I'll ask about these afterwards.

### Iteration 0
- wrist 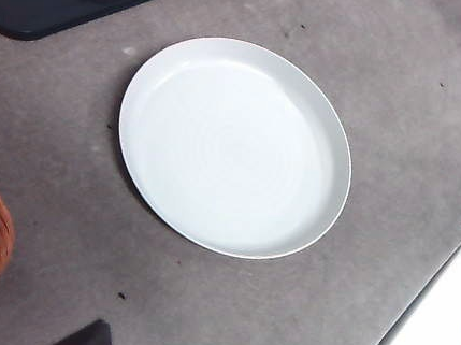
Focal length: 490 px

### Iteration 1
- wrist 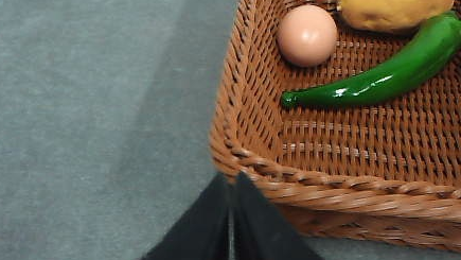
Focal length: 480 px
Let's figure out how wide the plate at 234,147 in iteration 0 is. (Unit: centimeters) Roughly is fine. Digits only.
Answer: 19
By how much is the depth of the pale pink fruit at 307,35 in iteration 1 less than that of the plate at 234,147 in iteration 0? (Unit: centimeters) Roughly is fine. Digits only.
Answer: 5
